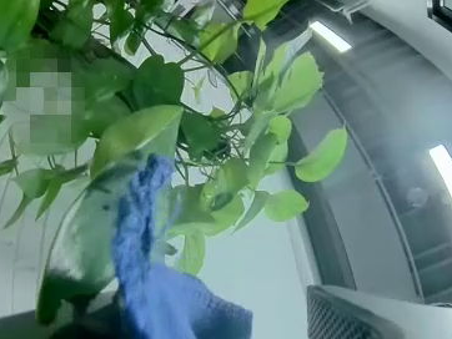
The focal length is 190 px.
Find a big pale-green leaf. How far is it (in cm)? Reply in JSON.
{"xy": [325, 158], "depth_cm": 41.2}
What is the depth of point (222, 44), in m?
0.36
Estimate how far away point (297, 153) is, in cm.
234.2
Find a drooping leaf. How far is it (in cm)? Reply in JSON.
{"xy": [282, 205], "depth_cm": 48.1}
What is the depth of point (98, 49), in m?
0.24
